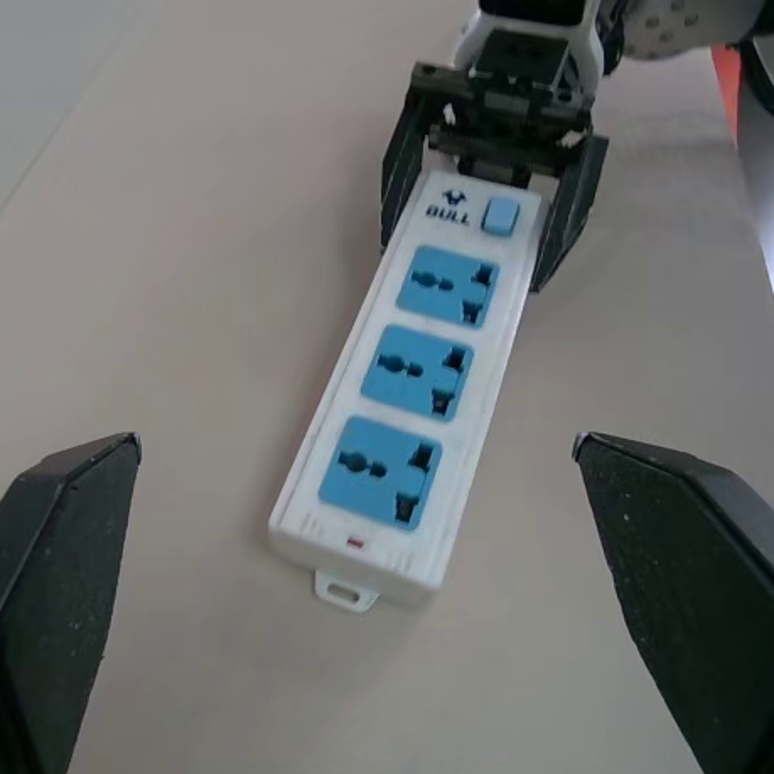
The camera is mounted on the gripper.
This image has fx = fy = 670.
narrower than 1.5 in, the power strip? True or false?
false
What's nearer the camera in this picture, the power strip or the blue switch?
the power strip
